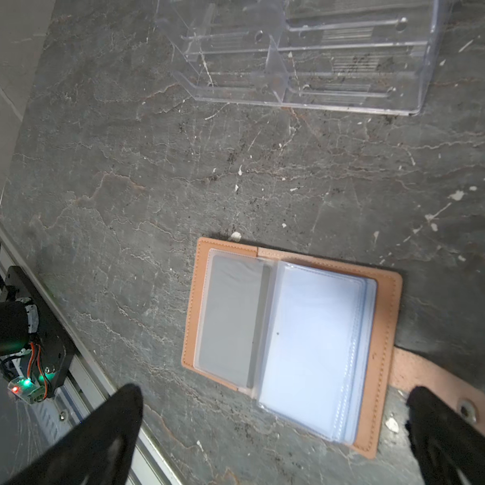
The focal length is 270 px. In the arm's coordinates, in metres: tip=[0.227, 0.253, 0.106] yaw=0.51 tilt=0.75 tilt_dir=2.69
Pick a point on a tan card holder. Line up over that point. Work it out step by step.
Tan card holder: at (382, 332)
Spot straight below the gripper: (339, 344)
Error right in the image ≈ 0.026 m
Error up in the image ≈ 0.008 m
Image right, in the arm's axes = (cos(yaw), sin(yaw)) = (cos(0.51), sin(0.51)) = (0.873, 0.488)
Image up, in the arm's axes = (-sin(yaw), cos(yaw)) = (-0.488, 0.873)
Move = error right · image right + error up · image up = 0.026 · (0.873, 0.488) + 0.008 · (-0.488, 0.873) = (0.019, 0.020) m
Target = tip + move = (0.227, 0.253) + (0.019, 0.020) = (0.246, 0.273) m
Distance to move = √(0.019² + 0.020²) = 0.028 m
Lined up before moving (within 0.02 m)? 0.028 ≥ 0.02, so no
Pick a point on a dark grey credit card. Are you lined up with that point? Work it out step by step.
Dark grey credit card: at (230, 323)
Spot straight below the gripper: (339, 344)
Error right in the image ≈ -0.084 m
Error up in the image ≈ 0.006 m
Image right, in the arm's axes = (cos(yaw), sin(yaw)) = (cos(0.51), sin(0.51)) = (0.873, 0.488)
Image up, in the arm's axes = (-sin(yaw), cos(yaw)) = (-0.488, 0.873)
Move = error right · image right + error up · image up = -0.084 · (0.873, 0.488) + 0.006 · (-0.488, 0.873) = (-0.076, -0.036) m
Target = tip + move = (0.227, 0.253) + (-0.076, -0.036) = (0.151, 0.217) m
Distance to move = √((-0.076)² + (-0.036)²) = 0.084 m
Lined up (within 0.02 m)? 0.084 ≥ 0.02, so no
